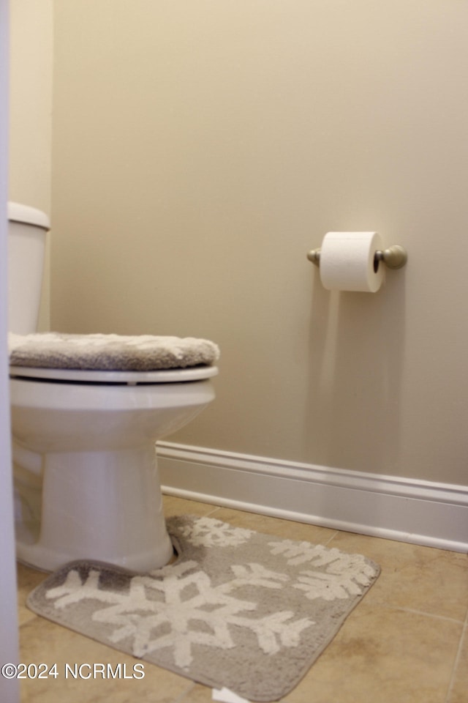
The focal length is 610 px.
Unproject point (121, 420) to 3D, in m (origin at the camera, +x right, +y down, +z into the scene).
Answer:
(-0.19, 0.11, 1.01)

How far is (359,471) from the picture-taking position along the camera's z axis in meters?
1.36

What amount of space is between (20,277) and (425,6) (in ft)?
3.42

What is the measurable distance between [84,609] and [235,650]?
26cm

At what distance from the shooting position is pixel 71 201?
5.65 ft

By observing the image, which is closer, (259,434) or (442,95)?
(442,95)

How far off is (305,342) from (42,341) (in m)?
0.61

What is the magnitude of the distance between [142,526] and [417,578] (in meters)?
0.51

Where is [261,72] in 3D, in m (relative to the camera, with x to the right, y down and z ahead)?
(0.06, -0.65, 1.43)

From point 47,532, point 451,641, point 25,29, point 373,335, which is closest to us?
point 451,641

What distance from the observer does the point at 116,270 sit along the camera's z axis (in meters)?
1.65

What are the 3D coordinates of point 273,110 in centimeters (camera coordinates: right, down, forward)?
(9, -55, 142)

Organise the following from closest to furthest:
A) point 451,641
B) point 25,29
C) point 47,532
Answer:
1. point 451,641
2. point 47,532
3. point 25,29

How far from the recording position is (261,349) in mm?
1464

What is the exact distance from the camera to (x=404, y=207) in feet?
4.22

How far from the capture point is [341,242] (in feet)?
4.05

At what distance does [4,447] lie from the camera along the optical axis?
656mm

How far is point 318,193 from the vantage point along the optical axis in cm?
137

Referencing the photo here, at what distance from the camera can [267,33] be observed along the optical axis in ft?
4.64

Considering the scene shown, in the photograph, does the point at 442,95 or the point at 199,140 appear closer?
the point at 442,95

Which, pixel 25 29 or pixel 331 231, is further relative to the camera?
pixel 25 29

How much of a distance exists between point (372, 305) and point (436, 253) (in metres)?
0.17

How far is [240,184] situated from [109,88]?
0.49 m
